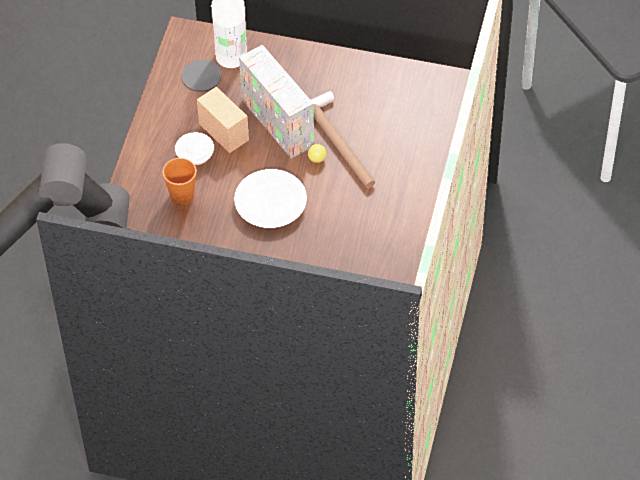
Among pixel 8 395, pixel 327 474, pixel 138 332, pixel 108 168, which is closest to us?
pixel 138 332

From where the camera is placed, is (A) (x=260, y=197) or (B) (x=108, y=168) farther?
(B) (x=108, y=168)

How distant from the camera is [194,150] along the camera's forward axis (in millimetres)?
5055

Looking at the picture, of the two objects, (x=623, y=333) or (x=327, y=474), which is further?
(x=623, y=333)

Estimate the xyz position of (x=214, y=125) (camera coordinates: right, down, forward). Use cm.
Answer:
(-24.5, -26.6, 503.1)

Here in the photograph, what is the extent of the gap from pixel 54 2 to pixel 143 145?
1352 millimetres

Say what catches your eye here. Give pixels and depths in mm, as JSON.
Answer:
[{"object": "box", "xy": [277, 101], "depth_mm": 4934}]

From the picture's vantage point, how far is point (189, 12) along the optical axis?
6.259m

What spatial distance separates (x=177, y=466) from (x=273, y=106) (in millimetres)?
939

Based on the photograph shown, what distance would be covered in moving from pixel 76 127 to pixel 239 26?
107.2cm

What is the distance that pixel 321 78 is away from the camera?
5178 mm

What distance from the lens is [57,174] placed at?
460.1 cm

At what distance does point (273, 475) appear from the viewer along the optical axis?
17.013 ft

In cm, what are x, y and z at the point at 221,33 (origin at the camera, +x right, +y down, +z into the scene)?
(-23.2, -48.7, 510.2)

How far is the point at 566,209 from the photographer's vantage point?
5843 millimetres

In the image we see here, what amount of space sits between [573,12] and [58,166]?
1649mm

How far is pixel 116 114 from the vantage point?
604.9 cm

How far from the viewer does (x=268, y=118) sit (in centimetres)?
504.3
